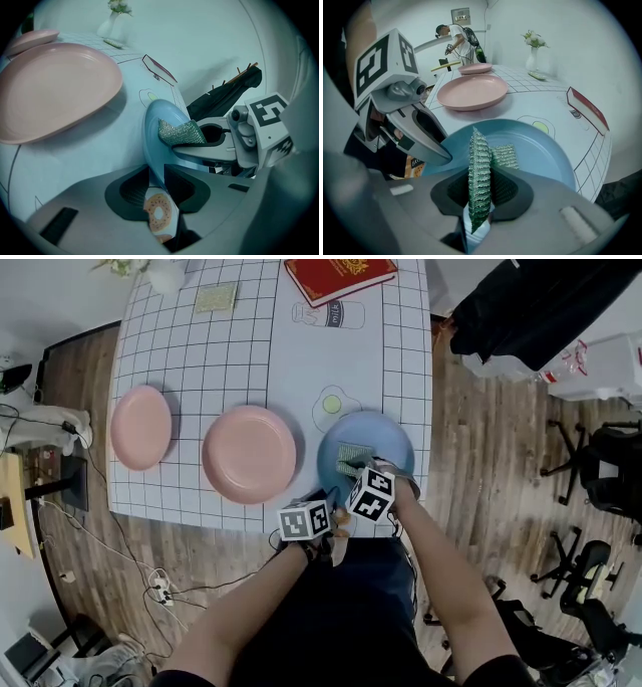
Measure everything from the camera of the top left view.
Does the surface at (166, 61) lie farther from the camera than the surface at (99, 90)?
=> Yes.
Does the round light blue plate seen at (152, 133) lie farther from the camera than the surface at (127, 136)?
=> Yes.
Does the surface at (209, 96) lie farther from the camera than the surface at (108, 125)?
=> Yes.
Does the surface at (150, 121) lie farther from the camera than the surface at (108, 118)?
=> Yes.
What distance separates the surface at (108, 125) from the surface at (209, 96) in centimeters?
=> I'd say 80.4 cm.
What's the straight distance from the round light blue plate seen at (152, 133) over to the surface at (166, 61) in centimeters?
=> Approximately 82.8 cm.
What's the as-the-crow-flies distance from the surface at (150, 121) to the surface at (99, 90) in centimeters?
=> approx 11.4 cm
